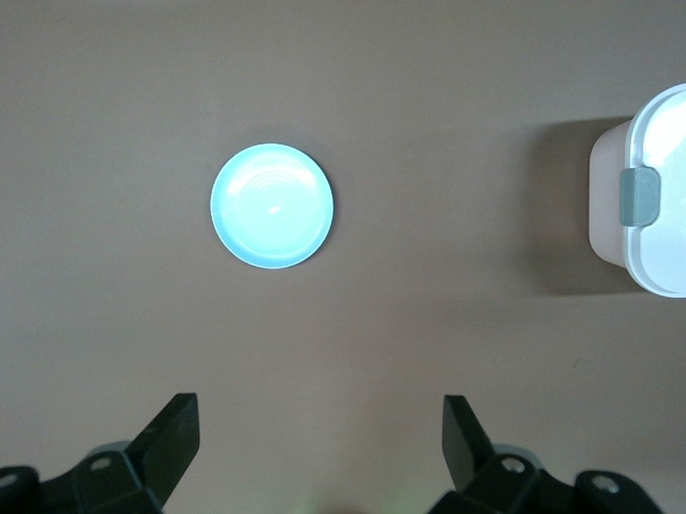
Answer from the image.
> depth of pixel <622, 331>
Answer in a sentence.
Its depth is about 24.9 inches.
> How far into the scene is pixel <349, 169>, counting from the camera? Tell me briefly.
Looks like 24.5 inches.
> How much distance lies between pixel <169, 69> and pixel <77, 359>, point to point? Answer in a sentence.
They're about 19.4 inches apart.
